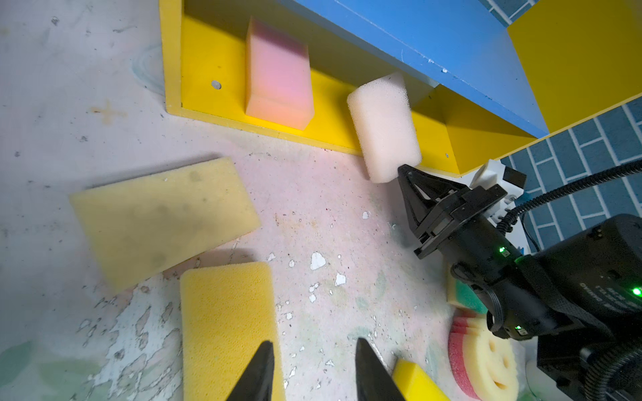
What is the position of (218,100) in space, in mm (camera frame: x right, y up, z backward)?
(-96, 114, -231)

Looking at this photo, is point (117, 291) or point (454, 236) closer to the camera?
point (117, 291)

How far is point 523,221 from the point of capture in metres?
0.631

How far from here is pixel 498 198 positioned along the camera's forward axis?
0.206 metres

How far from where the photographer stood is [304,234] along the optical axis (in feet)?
0.836

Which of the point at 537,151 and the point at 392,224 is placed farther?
the point at 537,151

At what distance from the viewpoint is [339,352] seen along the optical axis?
0.239 m

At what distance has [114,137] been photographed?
19.0 centimetres

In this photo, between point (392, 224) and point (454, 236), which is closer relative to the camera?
point (454, 236)

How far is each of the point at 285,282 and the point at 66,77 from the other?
0.811 ft

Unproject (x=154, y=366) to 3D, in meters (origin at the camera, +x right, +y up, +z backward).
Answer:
(-0.116, -0.101, -0.166)

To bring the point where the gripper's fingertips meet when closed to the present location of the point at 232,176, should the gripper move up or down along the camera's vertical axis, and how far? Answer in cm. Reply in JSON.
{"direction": "up", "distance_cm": 8.7}

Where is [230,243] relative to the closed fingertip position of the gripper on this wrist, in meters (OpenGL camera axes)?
(-0.077, 0.029, -0.120)

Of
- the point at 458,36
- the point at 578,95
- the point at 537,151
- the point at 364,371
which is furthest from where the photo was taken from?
the point at 537,151

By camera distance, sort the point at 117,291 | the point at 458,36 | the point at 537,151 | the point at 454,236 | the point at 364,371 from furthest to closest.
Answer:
1. the point at 537,151
2. the point at 458,36
3. the point at 454,236
4. the point at 117,291
5. the point at 364,371

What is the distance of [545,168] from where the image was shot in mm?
595

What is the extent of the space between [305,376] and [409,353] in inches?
5.80

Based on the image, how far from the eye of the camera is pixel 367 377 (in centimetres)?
7.2

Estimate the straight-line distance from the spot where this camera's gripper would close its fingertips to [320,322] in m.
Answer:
0.152

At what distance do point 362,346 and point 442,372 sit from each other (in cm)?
30.7

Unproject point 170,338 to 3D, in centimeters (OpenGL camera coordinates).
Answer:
(-11.0, -8.5, -17.4)

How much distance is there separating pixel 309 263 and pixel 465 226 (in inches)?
6.28

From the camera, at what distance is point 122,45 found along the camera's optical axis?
0.697 feet

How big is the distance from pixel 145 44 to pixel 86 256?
0.196 metres

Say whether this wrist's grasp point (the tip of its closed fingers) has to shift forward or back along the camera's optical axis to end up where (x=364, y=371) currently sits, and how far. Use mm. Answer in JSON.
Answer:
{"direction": "back", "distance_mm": 19}

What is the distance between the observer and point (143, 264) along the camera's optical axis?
0.161m

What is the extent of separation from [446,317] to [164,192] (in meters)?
0.391
